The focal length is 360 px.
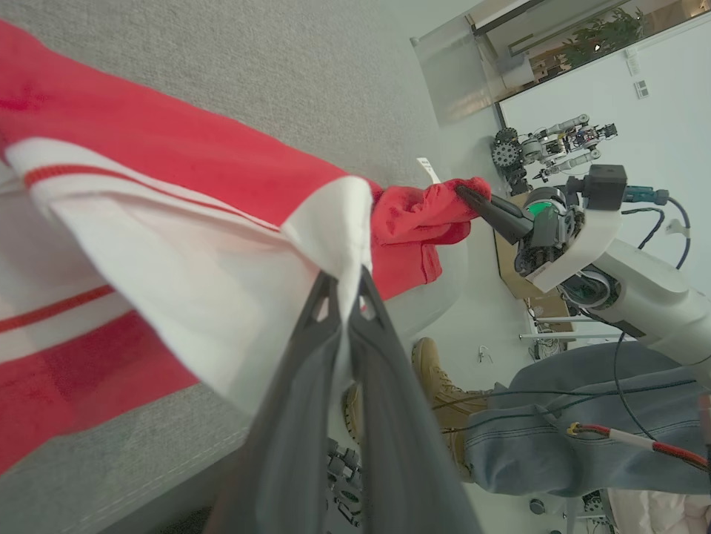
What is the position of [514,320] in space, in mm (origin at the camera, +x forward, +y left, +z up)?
(2528, -1078, -358)

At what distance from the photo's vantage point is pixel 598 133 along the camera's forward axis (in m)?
3.278

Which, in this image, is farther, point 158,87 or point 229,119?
point 229,119

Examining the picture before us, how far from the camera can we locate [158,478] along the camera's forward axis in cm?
16.7

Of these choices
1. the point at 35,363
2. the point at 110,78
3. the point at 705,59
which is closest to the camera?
the point at 35,363

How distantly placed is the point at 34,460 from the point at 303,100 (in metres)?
0.259

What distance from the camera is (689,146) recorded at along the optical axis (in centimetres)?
304.2

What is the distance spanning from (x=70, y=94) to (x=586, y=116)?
4.094m

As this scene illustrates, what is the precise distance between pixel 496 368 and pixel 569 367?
51.52 inches

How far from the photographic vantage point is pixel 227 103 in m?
0.204

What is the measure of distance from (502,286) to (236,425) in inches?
99.61

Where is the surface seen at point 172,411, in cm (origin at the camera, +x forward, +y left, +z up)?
(17.0, 8.8, -7.0)

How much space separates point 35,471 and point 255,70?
0.237 metres

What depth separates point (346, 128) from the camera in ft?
1.046

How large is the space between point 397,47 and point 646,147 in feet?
12.171

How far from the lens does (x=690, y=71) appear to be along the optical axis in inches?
117.58

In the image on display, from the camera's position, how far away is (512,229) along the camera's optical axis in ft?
1.236

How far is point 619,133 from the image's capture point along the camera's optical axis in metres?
3.262

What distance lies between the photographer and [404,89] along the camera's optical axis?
19.30 inches

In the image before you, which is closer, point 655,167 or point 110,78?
point 110,78

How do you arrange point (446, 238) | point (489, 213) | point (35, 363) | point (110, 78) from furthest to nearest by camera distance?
point (446, 238), point (489, 213), point (110, 78), point (35, 363)

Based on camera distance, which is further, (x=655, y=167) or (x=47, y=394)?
(x=655, y=167)

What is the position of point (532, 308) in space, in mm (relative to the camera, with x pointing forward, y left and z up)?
(2848, -1354, -317)
